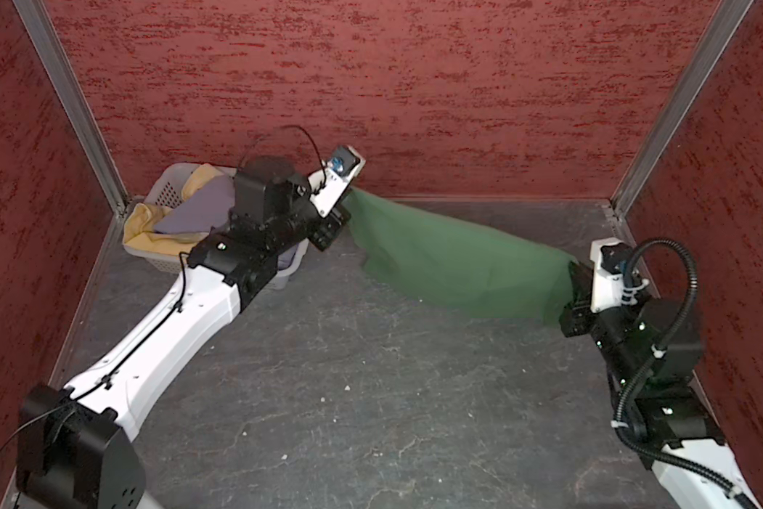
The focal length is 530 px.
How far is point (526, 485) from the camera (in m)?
0.840
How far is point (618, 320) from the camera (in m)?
0.658
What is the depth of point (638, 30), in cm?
96.8
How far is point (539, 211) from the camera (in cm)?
124.4
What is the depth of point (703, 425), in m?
0.552
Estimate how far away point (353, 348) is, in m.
0.997
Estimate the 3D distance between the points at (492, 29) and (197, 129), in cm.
62.1
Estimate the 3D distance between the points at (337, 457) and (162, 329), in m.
0.477
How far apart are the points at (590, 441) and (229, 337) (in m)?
0.669
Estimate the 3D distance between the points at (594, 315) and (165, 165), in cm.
92.3
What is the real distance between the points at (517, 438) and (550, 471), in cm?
6.9
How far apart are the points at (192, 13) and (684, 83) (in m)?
0.944
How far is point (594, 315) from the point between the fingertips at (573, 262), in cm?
11.1
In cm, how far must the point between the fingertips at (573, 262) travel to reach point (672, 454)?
30.0
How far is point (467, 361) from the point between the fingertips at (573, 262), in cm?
30.9
